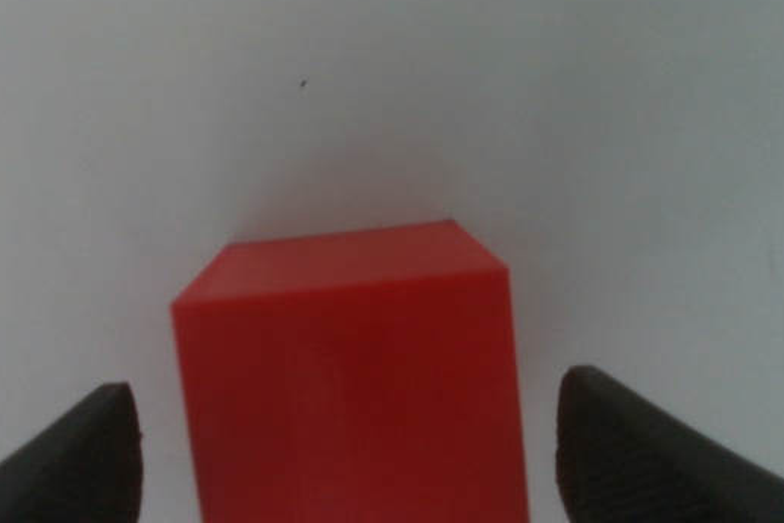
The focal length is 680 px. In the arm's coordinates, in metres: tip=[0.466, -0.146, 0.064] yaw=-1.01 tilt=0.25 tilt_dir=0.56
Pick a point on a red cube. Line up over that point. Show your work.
Red cube: pixel (349, 378)
Spot straight below the gripper: (362, 418)
Gap right in the image ≈ -0.003 m
Gap up in the image ≈ 0.011 m
Image right, in the arm's axes = (cos(yaw), sin(yaw)) = (cos(-1.01), sin(-1.01)) = (0.532, -0.847)
Image up, in the arm's axes = (-sin(yaw), cos(yaw)) = (0.847, 0.532)
Move = gap right × image right + gap up × image up = -0.003 × (0.532, -0.847) + 0.011 × (0.847, 0.532) = (0.008, 0.008) m
Goal = tip + move = (0.466, -0.146) + (0.008, 0.008) = (0.474, -0.138) m
Length of the move = √(0.008² + 0.008²) = 0.011 m
Lined up before moving (within 0.02 m)? 0.011 < 0.02, so yes
